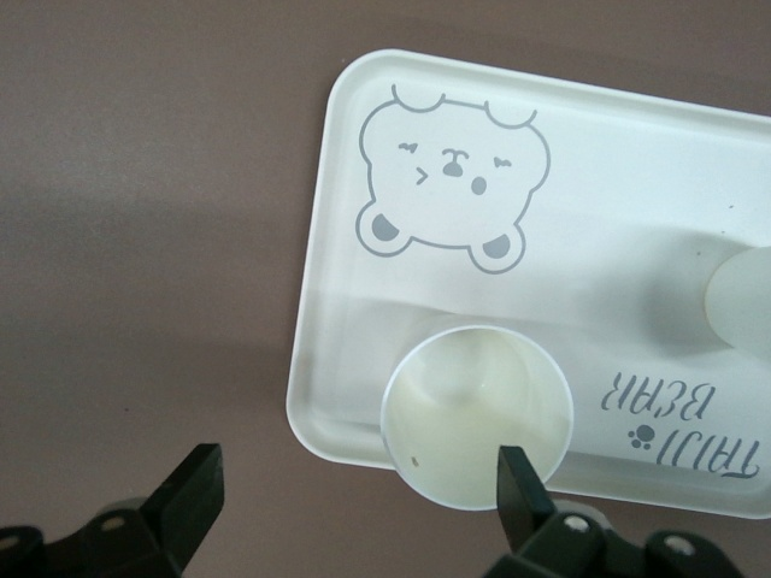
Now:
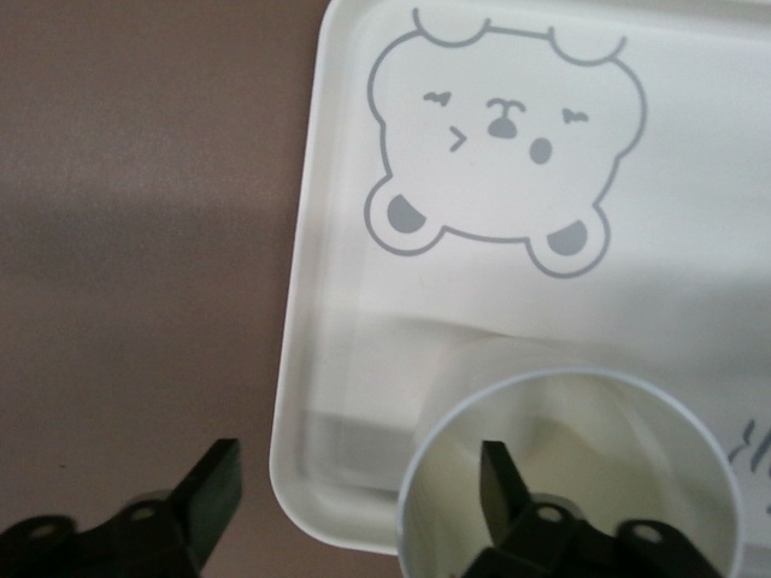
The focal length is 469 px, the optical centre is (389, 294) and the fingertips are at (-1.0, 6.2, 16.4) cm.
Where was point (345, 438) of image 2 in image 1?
[339, 387]
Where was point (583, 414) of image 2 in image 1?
[504, 370]
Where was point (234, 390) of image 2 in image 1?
[259, 353]
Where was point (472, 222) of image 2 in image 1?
[431, 234]
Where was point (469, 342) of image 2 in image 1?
[427, 318]
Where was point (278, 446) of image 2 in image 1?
[293, 391]
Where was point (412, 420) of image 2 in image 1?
[388, 372]
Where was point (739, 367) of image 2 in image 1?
[610, 336]
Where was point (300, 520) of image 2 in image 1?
[307, 443]
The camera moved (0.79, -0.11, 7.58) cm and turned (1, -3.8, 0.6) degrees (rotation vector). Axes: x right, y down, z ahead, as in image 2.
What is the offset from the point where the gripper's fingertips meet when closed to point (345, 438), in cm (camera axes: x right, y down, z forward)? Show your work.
Match in image 1: (339, 387)
Lens distortion: small
Corrected for the turn = (339, 387) rotated by (-1, 3.8, -0.6) degrees = (371, 395)
Disparity in y = 395 - 438 = -43 px
Pixels from centre = 395 - 294 = 101 px
Depth = (focal length * move down - pixels from centre * move ahead) / disparity = (469 * (-0.11) - 101 * 7.58) / (-43) = (-51.59 - 765.58) / (-43) = -817.17 / (-43) = 19.0 cm
Right of the camera = (x - centre x) * depth / focal length = (345 - 389) * 19.0 / 469 = -1.8 cm
Down from the camera = (y - centre y) * depth / focal length = (438 - 294) * 19.0 / 469 = 5.8 cm
Offset = (right, down, depth) - fingertips = (-1.8, 5.8, 19.0) - (-1.0, 6.2, 16.4) = (-0.8, -0.4, 2.6) cm
Between the fingers? no
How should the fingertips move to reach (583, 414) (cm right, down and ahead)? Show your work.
Match in image 1: (504, 370)
Lens distortion: small
Corrected for the turn = (504, 370) rotated by (-1, 3.8, -0.6) degrees = (539, 379)
Disparity in x = 539 - 583 = -44 px
Pixels from centre = 539 - 389 = 150 px
Depth = (focal length * move right - pixels from centre * move ahead) / disparity = (469 * 0.79 - 150 * 7.58) / (-44) = (370.51 - 1137) / (-44) = -766.49 / (-44) = 17.4 cm
Right of the camera = (x - centre x) * depth / focal length = (583 - 389) * 17.4 / 469 = 7.2 cm
Down from the camera = (y - centre y) * depth / focal length = (414 - 294) * 17.4 / 469 = 4.5 cm
Offset = (right, down, depth) - fingertips = (7.2, 4.5, 17.4) - (-1.0, 6.2, 16.4) = (8.2, -1.7, 1.0) cm
Between the fingers? no
